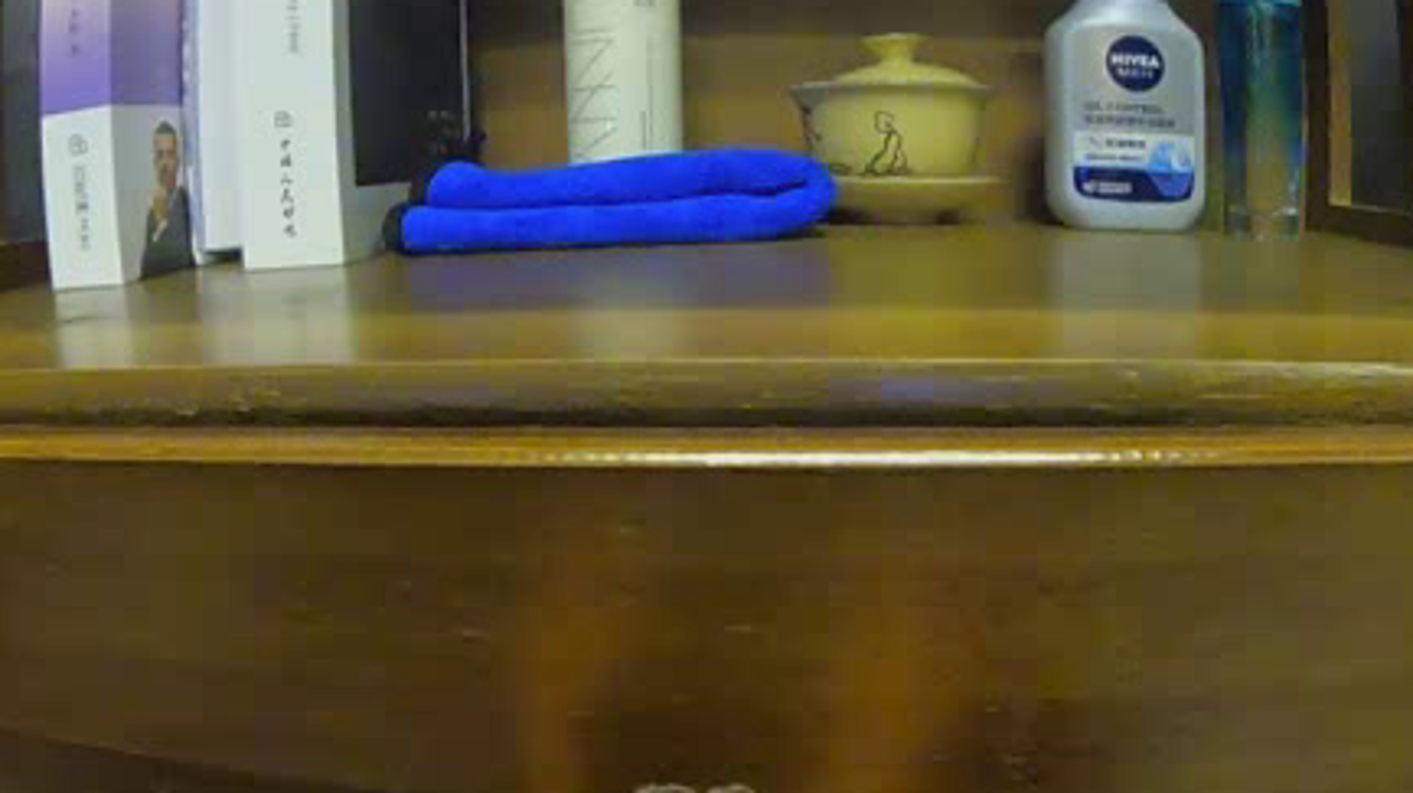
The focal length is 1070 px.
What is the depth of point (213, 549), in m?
0.15
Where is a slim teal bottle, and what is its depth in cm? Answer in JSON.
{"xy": [1261, 76], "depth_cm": 35.0}
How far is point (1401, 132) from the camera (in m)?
0.36
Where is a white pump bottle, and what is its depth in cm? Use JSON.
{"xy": [621, 21], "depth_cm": 35.4}
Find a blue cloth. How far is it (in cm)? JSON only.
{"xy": [722, 168], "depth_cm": 32.8}
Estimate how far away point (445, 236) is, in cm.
31.4
